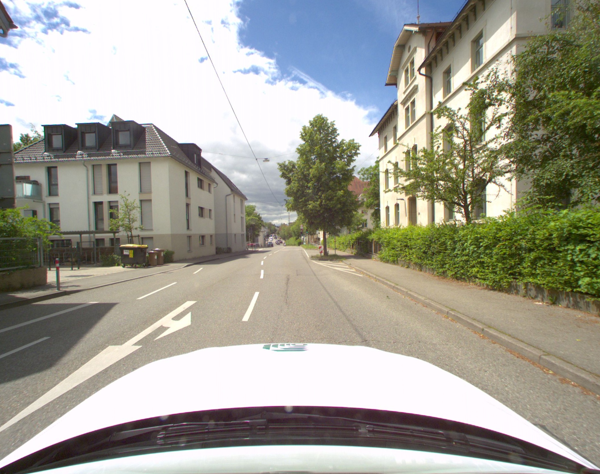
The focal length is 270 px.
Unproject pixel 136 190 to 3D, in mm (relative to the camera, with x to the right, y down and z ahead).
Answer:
(-12524, -3493, 20148)

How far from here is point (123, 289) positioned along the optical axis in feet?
28.4

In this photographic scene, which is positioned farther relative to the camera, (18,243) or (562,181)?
(18,243)

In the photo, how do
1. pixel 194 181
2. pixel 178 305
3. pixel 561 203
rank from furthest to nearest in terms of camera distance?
pixel 194 181, pixel 561 203, pixel 178 305

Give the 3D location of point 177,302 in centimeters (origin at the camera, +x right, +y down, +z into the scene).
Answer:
(-306, 162, 660)

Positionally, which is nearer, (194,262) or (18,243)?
(18,243)

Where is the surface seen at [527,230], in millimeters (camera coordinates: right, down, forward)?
(4644, -126, 5999)

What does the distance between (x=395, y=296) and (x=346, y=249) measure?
2135cm

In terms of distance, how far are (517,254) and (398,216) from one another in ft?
68.3

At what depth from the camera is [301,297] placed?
7.40m

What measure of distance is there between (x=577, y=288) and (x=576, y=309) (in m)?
0.39

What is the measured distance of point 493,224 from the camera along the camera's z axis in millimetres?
7228

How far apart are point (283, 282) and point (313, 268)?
15.8 ft

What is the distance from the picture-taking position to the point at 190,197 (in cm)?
2425

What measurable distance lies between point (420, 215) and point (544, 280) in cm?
1544

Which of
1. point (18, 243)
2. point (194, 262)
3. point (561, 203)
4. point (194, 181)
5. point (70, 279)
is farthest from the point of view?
point (194, 181)

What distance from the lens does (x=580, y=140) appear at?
22.0 ft

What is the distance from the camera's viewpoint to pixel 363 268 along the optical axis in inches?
527

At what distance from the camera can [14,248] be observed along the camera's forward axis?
837cm

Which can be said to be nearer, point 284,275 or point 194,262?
point 284,275

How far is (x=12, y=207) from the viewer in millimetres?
7035

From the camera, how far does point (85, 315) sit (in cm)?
550

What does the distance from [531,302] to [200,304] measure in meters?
7.01
